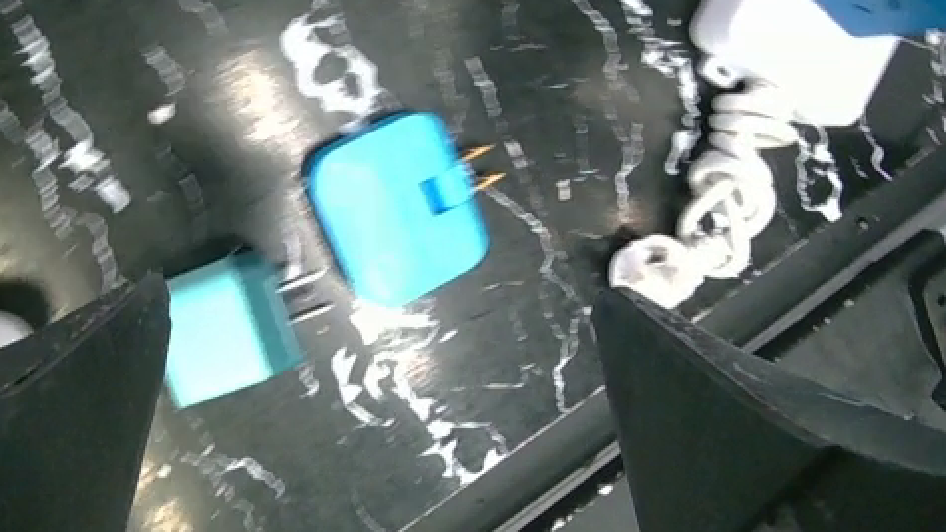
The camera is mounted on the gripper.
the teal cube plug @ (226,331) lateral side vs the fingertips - left
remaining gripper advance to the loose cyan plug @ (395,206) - 10.3 cm
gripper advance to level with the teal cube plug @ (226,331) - 5.4 cm
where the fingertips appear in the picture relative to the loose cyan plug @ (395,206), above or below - below
